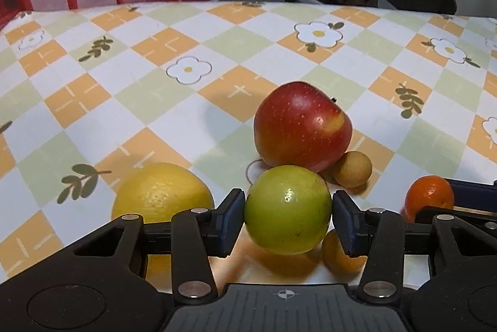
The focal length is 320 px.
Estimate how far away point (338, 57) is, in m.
0.32
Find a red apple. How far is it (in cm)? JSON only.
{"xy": [302, 126], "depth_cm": 17.8}
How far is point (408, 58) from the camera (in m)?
0.34
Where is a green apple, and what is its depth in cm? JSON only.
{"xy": [288, 210], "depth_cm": 13.2}
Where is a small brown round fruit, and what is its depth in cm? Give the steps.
Position in the image: (351, 169)
Endpoints: (339, 185), (368, 156)
Apparent size = √((368 − 339)² + (185 − 156)²) = 41 px
True size ≈ 2.7 cm
Distance = focal length × true size ÷ apparent size = 320 × 2.7 ÷ 41 = 21.1 cm
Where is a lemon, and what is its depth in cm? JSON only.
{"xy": [162, 194], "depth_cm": 14.4}
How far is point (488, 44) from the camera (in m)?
0.41
